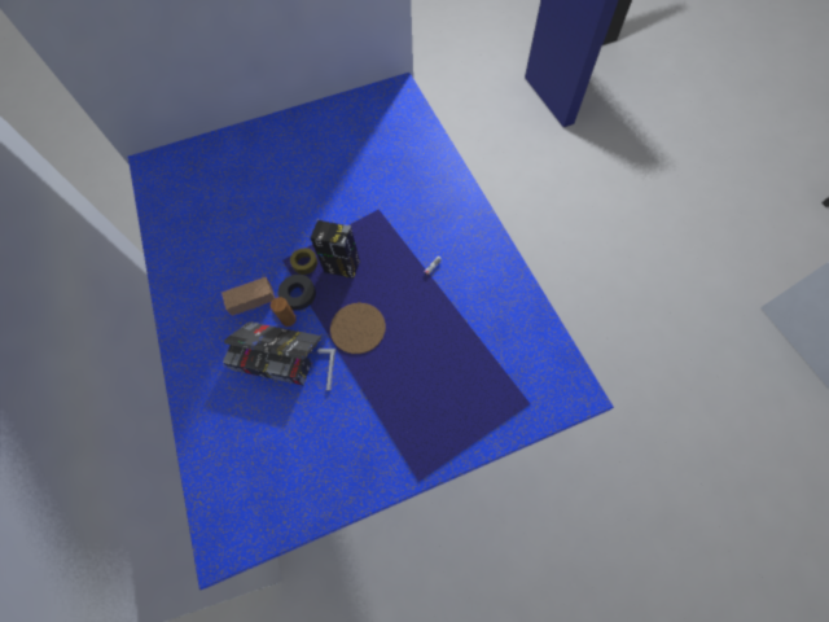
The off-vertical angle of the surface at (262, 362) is 89 degrees.
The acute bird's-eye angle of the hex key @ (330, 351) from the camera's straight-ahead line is 5 degrees.
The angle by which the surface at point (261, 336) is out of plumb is 48 degrees.
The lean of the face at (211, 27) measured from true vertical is 0 degrees.
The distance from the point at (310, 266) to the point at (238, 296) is 14.3 centimetres.
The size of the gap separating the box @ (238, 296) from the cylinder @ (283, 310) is 3.7 centimetres.
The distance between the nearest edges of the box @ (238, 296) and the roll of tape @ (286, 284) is 1.0 centimetres.
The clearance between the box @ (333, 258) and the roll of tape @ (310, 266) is 1.8 centimetres.
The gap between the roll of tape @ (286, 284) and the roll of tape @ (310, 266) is 1.1 centimetres.
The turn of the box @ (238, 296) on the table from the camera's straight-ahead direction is 71 degrees.
